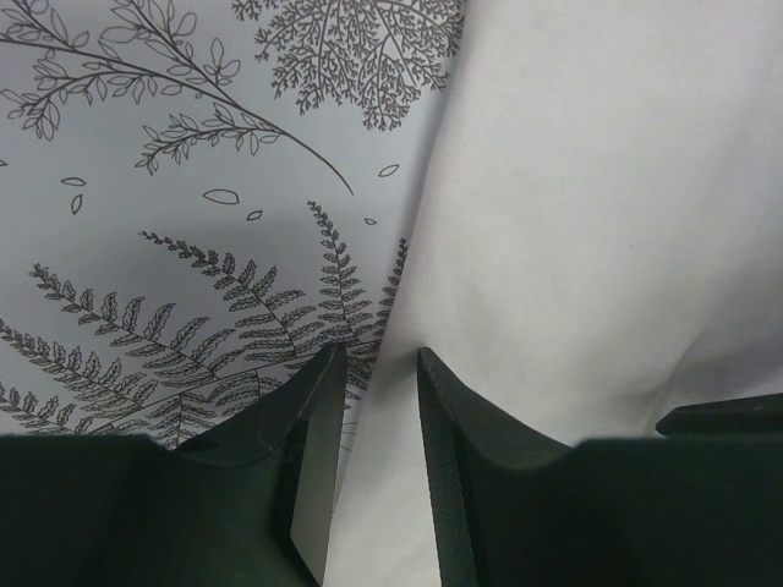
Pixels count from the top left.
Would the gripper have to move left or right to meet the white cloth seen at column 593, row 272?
Right!
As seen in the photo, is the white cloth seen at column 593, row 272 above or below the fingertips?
The white cloth seen at column 593, row 272 appears above the fingertips in the photo.
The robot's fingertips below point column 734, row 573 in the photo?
No.
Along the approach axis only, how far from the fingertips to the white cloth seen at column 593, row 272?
Around 22 millimeters to go.
